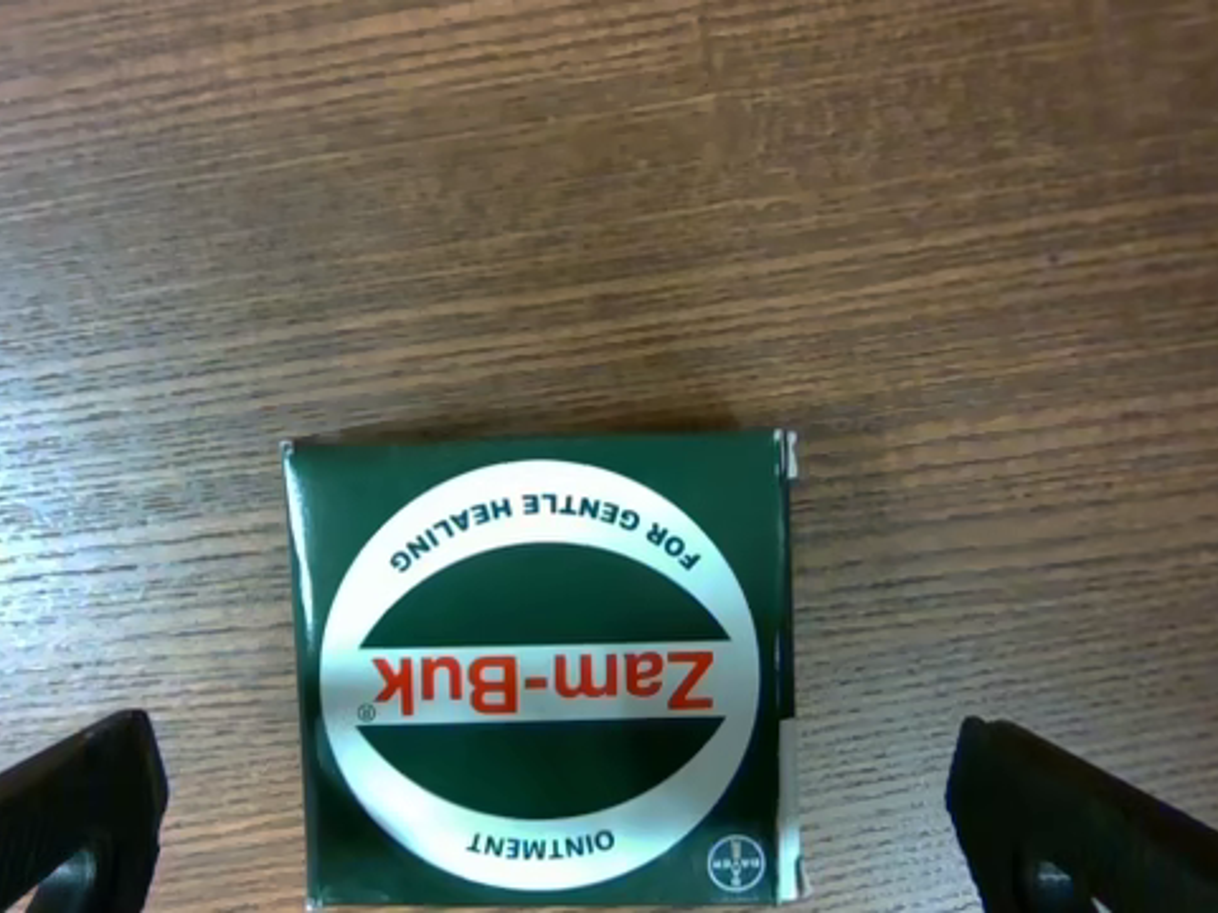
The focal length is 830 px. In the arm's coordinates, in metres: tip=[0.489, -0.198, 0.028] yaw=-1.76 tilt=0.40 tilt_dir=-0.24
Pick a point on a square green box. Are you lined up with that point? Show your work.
Square green box: pixel (544, 673)
Spot straight below the gripper: (575, 722)
Gap right in the image ≈ -0.004 m
Gap up in the image ≈ 0.006 m
Image right, in the arm's axes = (cos(yaw), sin(yaw)) = (cos(-1.76), sin(-1.76)) = (-0.188, -0.982)
Image up, in the arm's axes = (-sin(yaw), cos(yaw)) = (0.982, -0.188)
Move = gap right × image right + gap up × image up = -0.004 × (-0.188, -0.982) + 0.006 × (0.982, -0.188) = (0.007, 0.003) m
Target = tip + move = (0.489, -0.198) + (0.007, 0.003) = (0.496, -0.195) m
Length of the move = √(0.007² + 0.003²) = 0.008 m
Lined up (within 0.02 m)? 0.008 < 0.02, so yes
